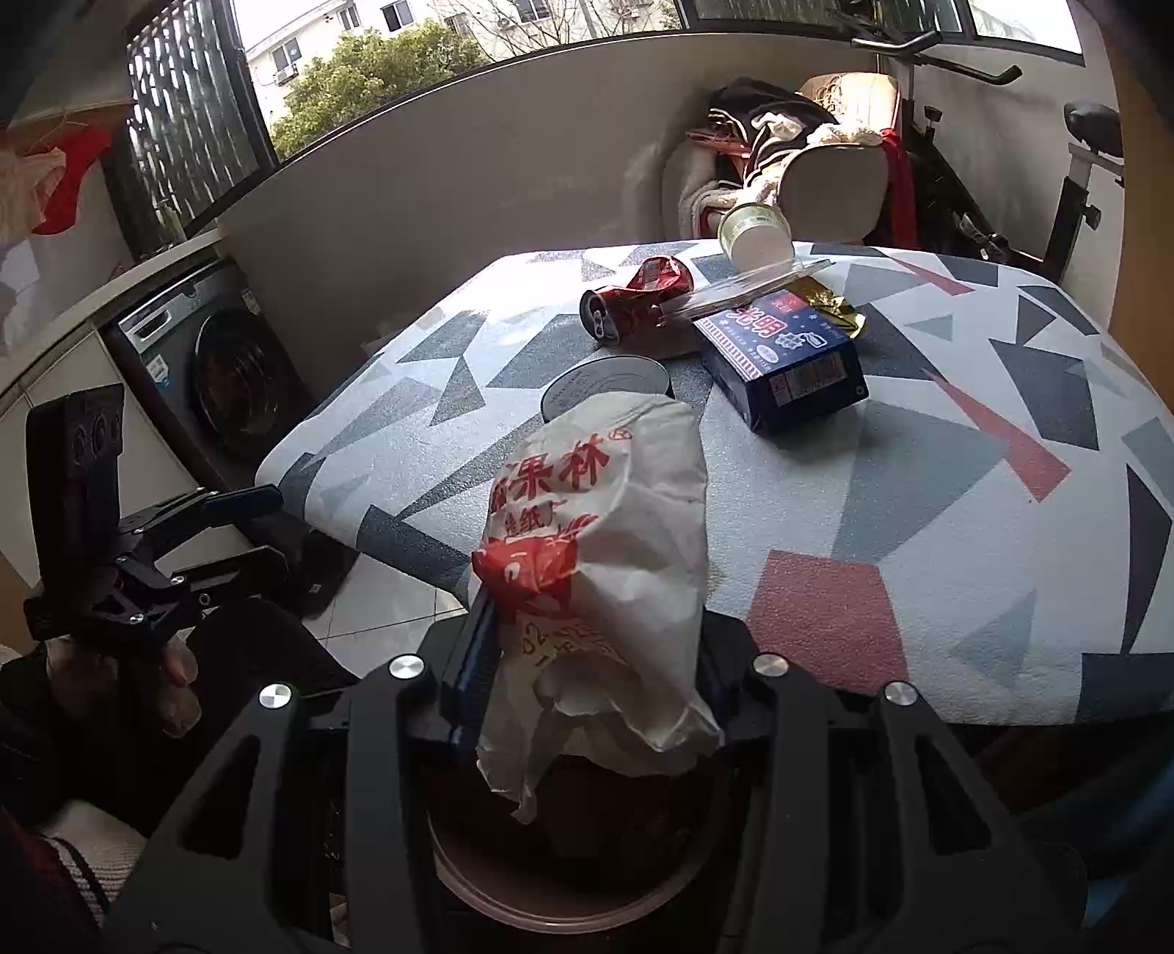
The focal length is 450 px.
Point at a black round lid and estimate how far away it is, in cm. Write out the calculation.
Pixel: (621, 372)
Opposite edges: (542, 397), (666, 370)
Size in pixels = sqrt((666 - 542)^2 + (397 - 370)^2) = 127 px
True size: about 9.1 cm
Depth = focal length * true size / size in pixels = 450 * 9.1 / 127 = 32.2 cm
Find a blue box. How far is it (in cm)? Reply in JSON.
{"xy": [784, 365], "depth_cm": 23.8}
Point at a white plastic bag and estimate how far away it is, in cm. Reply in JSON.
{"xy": [593, 561], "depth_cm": 8.7}
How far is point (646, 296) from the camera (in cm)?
35.6
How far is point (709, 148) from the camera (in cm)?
96.1
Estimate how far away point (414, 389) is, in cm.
44.8
